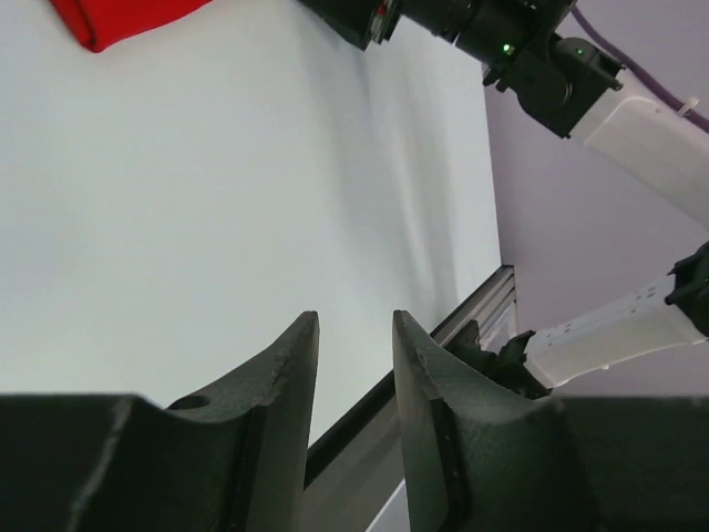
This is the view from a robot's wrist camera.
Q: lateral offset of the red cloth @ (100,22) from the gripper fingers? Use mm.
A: Left: 154 mm
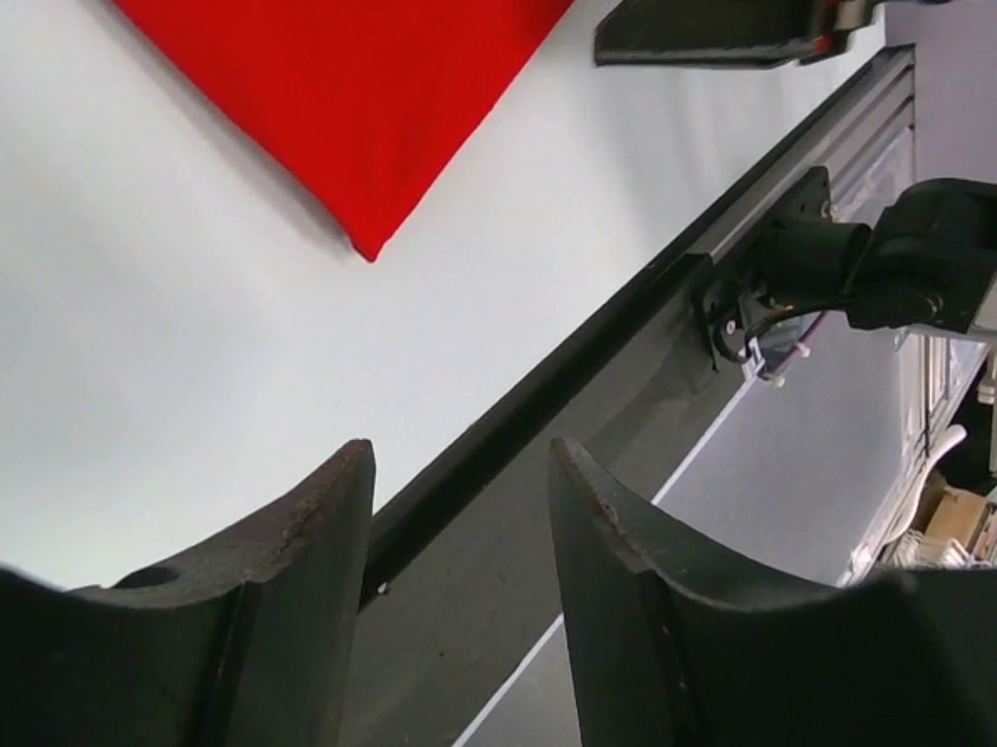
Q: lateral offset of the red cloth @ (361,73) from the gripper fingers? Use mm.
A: Left: 37 mm
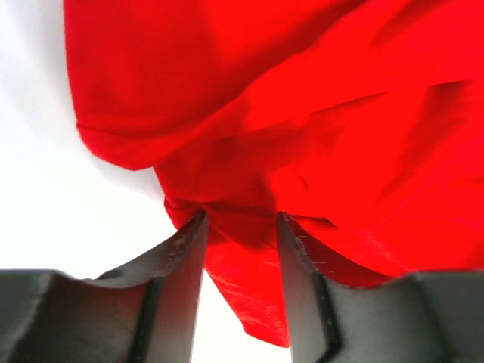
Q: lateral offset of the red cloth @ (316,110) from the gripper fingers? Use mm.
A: Right: 31 mm
